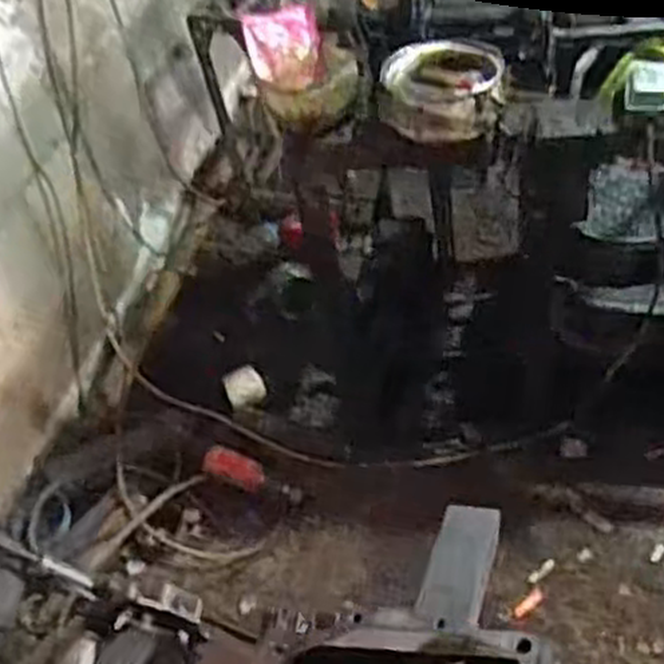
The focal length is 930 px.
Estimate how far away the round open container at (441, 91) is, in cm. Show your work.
Edges: (377, 95), (505, 95)
Physical size ≈ 18.7 cm
Size in pixels = 505 - 377 = 128 px
Depth = focal length * physical size / size in pixels = 930 * 18.7 / 128 = 135.9 cm
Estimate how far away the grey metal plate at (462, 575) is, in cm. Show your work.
Edges: (475, 506), (446, 627)
Physical size ≈ 12.3 cm
Size in pixels = sqrt((475 - 446)^2 + (627 - 506)^2) = 124 px
Depth = focal length * physical size / size in pixels = 930 * 12.3 / 124 = 92.2 cm
